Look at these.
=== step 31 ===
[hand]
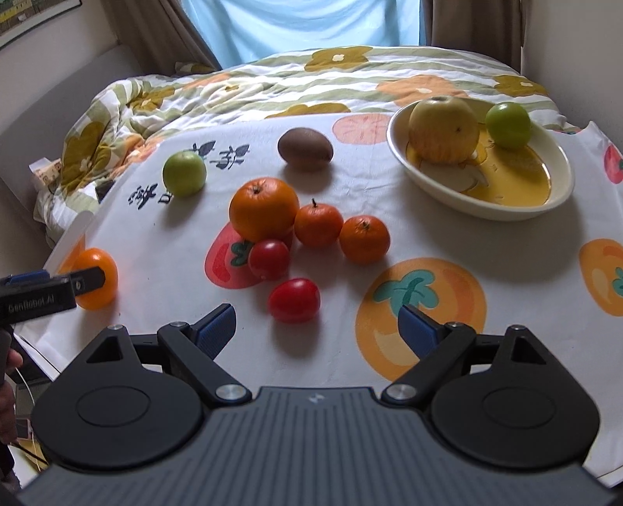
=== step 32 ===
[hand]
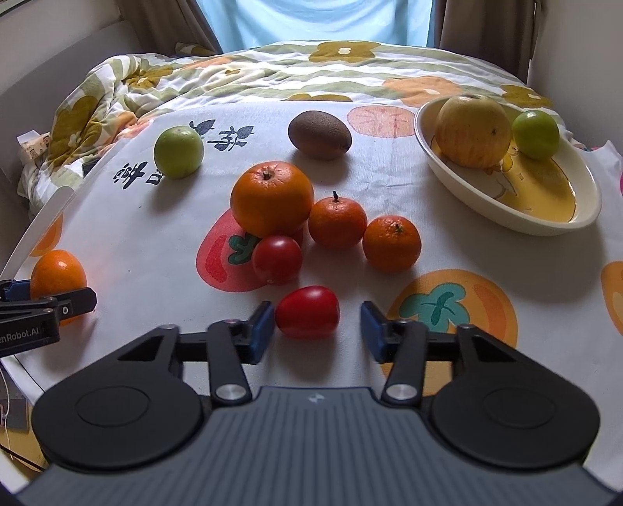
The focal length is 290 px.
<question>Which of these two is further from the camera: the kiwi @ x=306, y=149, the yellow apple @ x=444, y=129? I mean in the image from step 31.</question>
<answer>the kiwi</answer>
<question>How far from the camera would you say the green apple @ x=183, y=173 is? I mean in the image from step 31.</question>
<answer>0.288 m</answer>
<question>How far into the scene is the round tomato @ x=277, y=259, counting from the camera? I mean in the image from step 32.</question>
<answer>0.171 m</answer>
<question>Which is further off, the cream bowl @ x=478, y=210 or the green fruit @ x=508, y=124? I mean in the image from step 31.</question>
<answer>the green fruit</answer>
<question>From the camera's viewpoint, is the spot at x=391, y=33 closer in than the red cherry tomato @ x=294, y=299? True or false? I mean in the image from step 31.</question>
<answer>false</answer>
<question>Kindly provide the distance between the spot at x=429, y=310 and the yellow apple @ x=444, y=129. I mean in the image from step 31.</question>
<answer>0.155 m</answer>
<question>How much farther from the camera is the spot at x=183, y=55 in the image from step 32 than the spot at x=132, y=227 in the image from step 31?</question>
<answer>1.007 m</answer>
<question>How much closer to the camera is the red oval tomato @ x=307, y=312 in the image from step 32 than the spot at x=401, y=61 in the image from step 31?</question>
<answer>0.783 m</answer>
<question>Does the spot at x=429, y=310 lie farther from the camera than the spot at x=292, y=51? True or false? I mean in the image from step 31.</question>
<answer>false</answer>
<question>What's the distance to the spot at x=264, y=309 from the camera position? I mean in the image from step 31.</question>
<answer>0.206 m</answer>
